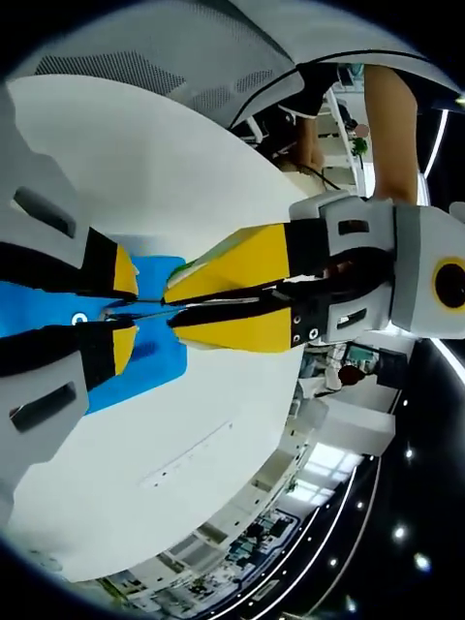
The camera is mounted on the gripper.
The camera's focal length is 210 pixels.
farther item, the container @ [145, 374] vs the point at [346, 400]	point at [346, 400]
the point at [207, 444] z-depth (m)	0.38
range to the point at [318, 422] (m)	2.07
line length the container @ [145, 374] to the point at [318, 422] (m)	2.58
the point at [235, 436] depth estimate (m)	0.47
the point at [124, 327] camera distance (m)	0.09
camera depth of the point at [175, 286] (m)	0.07
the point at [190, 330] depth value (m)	0.07
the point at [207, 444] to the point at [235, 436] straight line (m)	0.13
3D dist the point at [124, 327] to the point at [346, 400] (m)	5.02
